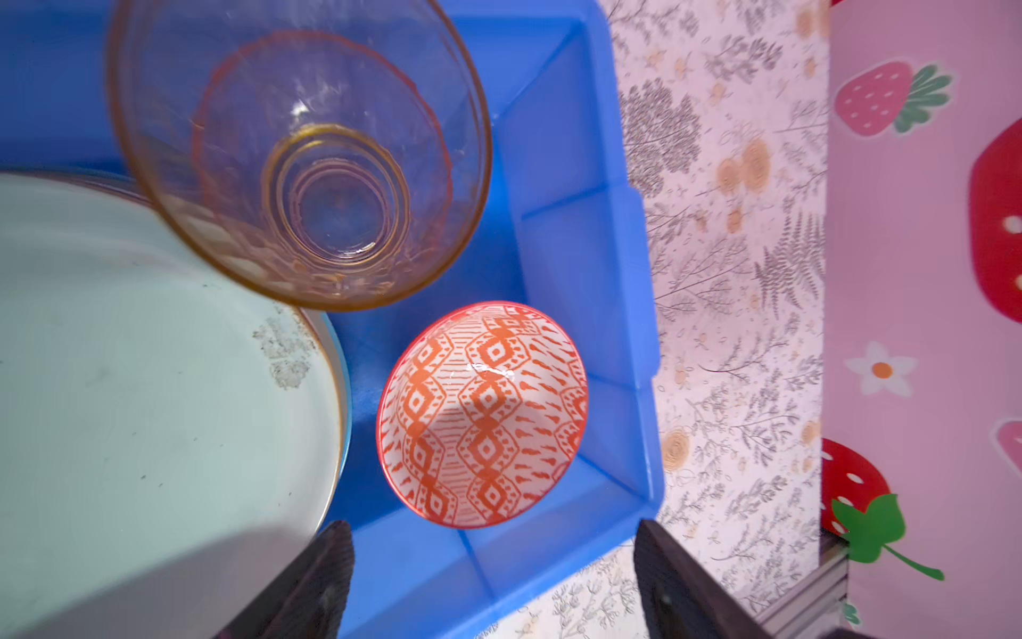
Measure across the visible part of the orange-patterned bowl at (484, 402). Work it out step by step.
True span ≈ 11.6 cm
Edge pixels: (408, 505), (557, 324)
Span in pixels = √((557 - 408)² + (505 - 324)²) = 234 px
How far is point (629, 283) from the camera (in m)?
0.17
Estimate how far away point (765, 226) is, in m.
0.36
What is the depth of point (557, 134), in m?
0.18
